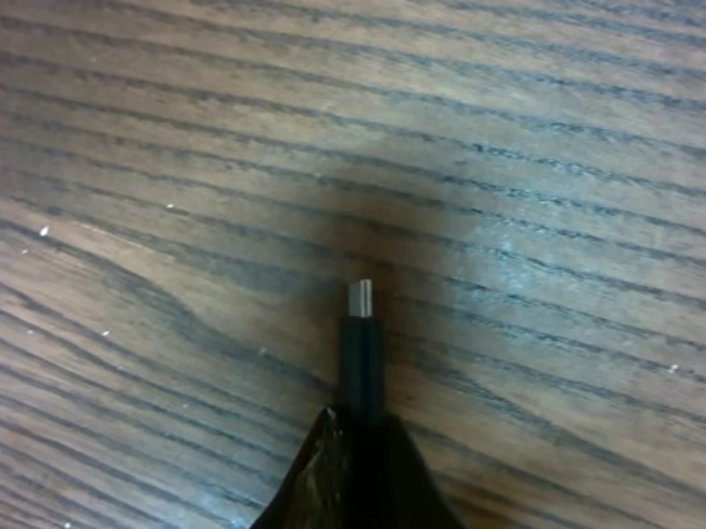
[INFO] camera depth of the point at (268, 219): 0.102 metres
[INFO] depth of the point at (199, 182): 0.104 metres
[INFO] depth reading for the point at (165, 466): 0.104 metres
